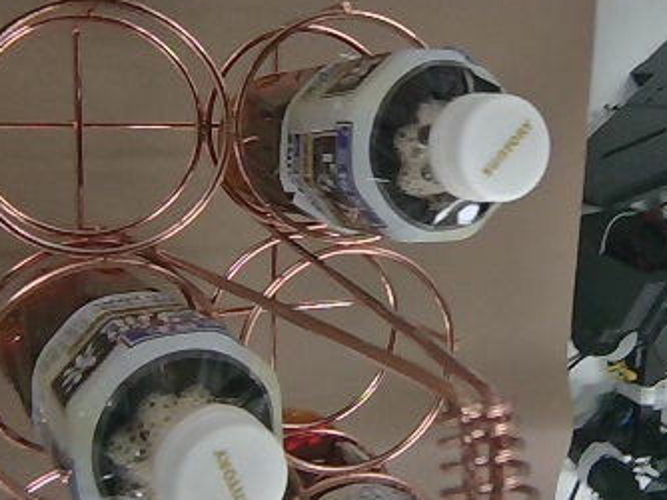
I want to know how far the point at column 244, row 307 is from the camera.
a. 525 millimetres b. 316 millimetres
a
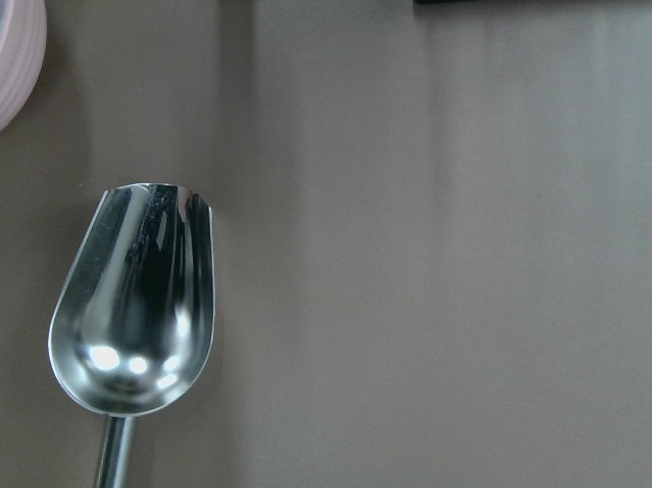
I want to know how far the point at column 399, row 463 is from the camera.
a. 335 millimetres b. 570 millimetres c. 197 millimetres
a
